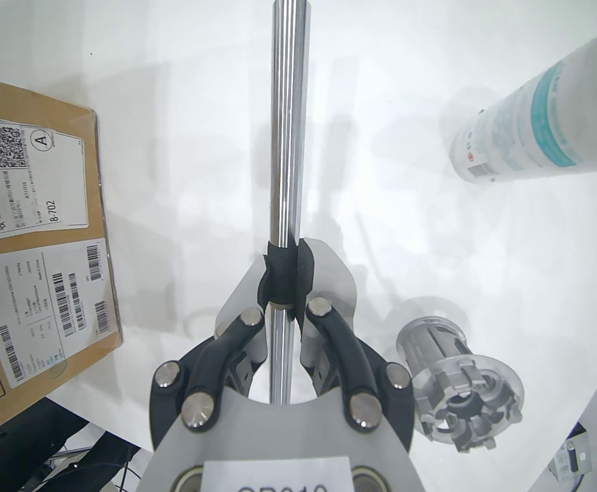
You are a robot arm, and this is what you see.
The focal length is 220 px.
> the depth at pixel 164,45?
Depth: 15.6cm.
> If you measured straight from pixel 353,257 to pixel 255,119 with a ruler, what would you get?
Straight line: 11.8cm.
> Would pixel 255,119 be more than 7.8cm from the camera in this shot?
Yes.
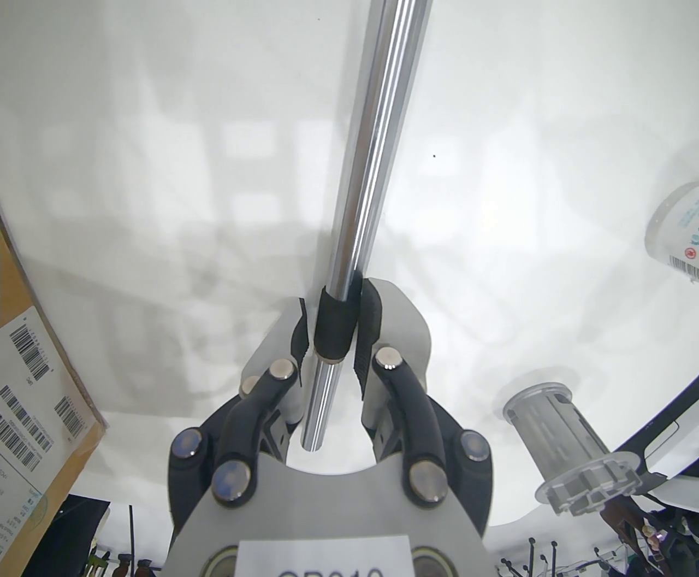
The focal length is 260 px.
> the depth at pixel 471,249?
Depth: 11.8cm.
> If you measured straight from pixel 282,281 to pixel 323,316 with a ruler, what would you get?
Straight line: 2.6cm.
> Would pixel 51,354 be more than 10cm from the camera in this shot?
Yes.
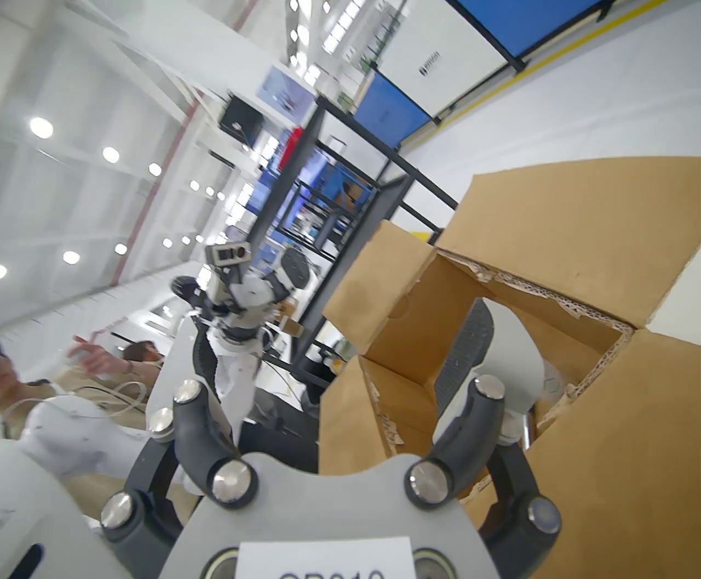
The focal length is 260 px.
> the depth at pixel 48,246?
Depth: 365.0cm.
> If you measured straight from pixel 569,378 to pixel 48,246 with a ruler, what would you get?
Straight line: 574.8cm.
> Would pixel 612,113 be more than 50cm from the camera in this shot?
Yes.
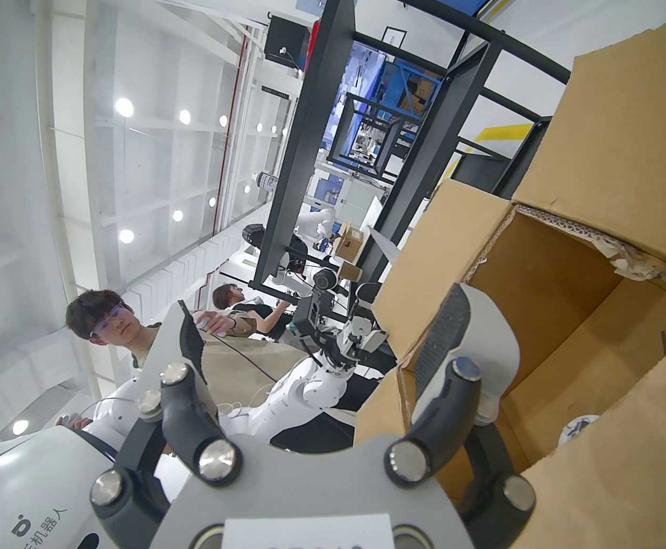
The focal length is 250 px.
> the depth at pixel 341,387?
Depth: 50.1cm.
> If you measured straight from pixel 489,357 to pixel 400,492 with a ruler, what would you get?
Straight line: 4.6cm.
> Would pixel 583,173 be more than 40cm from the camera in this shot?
No.
